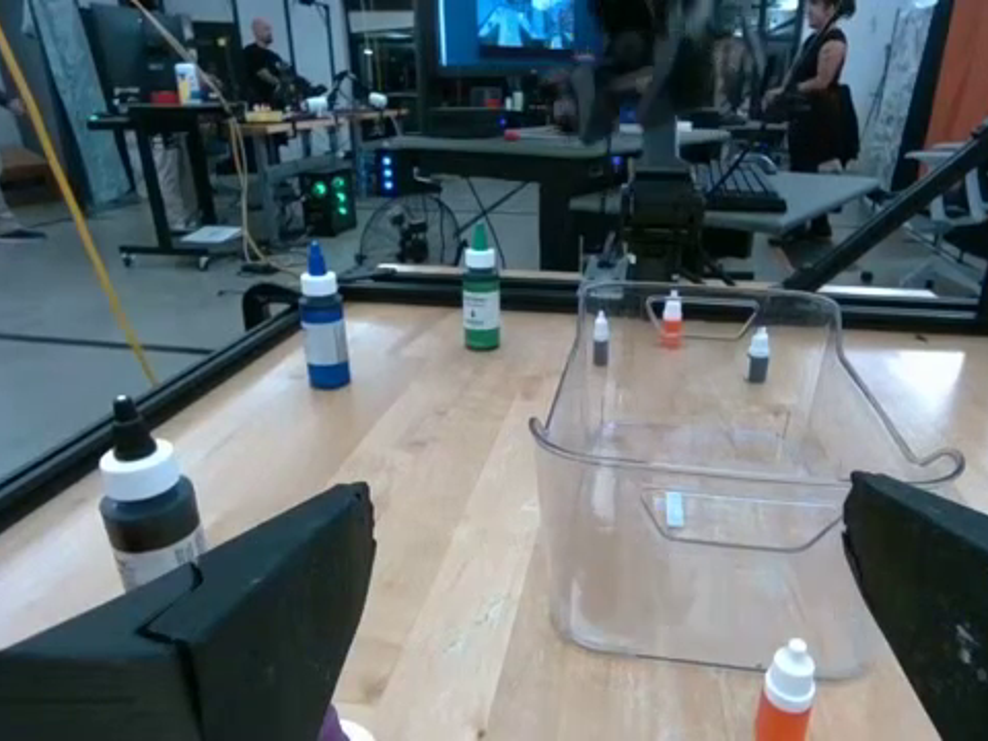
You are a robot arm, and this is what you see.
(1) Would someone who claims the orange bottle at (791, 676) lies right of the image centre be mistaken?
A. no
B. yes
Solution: A
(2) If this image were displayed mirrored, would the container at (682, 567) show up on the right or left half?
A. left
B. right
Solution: A
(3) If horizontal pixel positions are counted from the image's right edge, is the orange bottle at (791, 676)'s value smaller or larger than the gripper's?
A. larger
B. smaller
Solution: B
